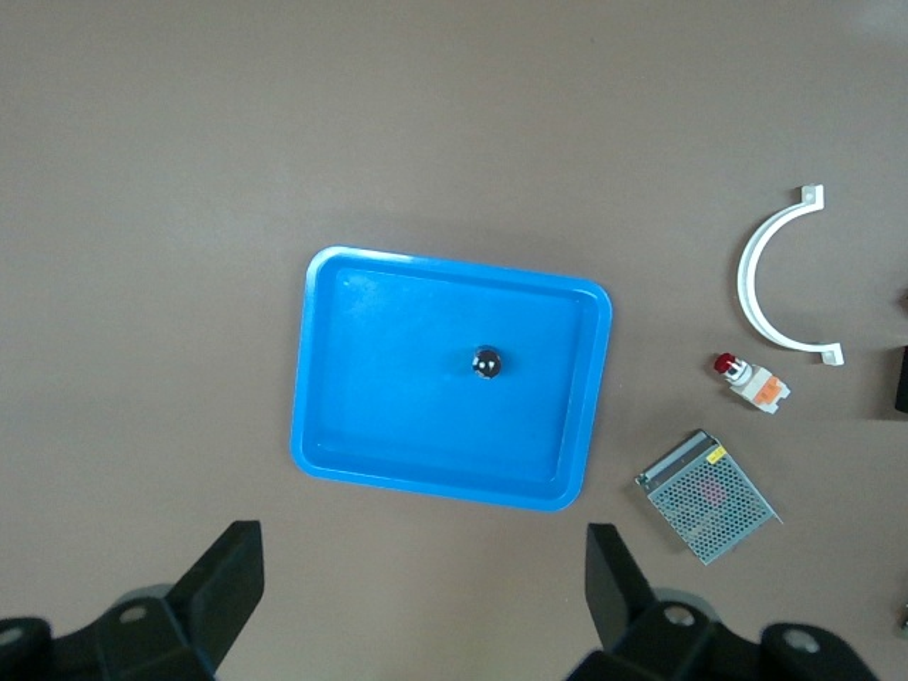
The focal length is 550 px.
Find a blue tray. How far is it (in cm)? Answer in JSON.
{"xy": [395, 410], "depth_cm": 63.9}
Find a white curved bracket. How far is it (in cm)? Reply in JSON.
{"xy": [812, 195], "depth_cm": 57.8}
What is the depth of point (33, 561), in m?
0.67
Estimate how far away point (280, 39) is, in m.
0.59
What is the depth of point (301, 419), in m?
0.62
